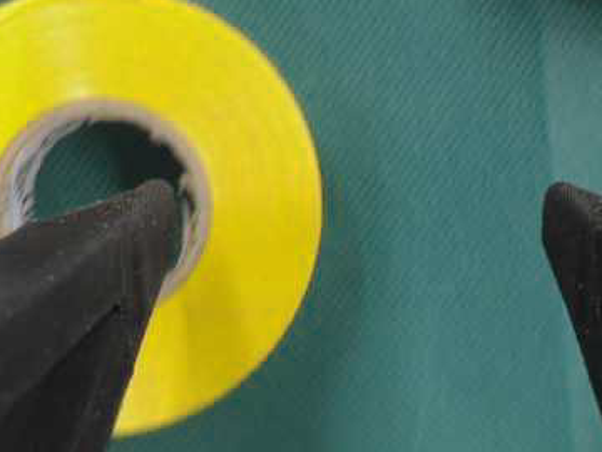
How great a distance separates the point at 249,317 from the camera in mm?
181

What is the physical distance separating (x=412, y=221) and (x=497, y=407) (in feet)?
0.126

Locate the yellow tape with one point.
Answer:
[99, 190]

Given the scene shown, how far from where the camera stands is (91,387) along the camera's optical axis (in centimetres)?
13.8

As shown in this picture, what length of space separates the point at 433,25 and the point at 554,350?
2.55 inches

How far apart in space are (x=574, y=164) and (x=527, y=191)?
1.0 cm

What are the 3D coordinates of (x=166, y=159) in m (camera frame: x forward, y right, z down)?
(0.197, -0.025, -0.012)

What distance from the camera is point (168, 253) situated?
0.537 feet

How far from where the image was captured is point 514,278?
199 millimetres

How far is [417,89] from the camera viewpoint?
196 mm

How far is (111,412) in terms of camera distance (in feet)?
0.467

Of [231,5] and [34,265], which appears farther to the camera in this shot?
[231,5]

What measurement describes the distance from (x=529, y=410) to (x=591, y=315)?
5.7 centimetres

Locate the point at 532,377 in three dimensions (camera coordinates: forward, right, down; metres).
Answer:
(0.201, 0.044, 0.028)

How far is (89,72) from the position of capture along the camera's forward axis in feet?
0.581

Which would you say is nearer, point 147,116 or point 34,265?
point 34,265

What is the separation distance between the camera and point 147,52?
17.7cm
